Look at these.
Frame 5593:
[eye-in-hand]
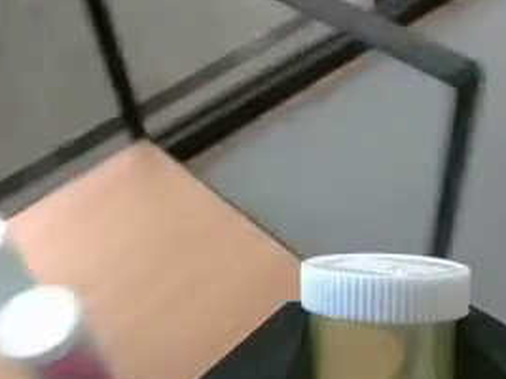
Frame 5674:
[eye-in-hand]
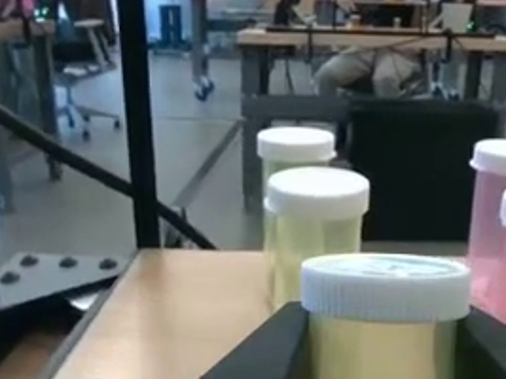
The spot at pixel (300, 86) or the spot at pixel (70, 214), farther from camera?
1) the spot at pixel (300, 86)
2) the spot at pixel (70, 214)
1
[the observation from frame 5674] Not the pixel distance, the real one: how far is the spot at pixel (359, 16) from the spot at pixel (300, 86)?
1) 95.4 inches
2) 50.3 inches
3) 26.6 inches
3
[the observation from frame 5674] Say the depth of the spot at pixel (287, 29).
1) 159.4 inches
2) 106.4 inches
2
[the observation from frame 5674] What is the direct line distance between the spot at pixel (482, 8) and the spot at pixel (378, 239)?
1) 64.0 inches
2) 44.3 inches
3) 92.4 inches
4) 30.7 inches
2
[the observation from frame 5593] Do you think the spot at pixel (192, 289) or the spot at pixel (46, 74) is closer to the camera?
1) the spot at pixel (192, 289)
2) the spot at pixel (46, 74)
1
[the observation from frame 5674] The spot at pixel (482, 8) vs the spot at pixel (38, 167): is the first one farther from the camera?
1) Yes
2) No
2
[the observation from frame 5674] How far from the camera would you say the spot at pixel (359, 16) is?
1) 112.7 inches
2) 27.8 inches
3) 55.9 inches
1
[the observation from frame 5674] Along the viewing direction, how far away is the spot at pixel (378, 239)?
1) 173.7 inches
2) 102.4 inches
2
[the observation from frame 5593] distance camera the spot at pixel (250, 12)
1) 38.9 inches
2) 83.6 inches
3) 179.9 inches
2
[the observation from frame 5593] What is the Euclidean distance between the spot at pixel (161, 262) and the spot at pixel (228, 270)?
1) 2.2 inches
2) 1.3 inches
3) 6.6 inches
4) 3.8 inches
2
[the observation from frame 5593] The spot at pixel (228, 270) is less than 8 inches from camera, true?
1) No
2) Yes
1
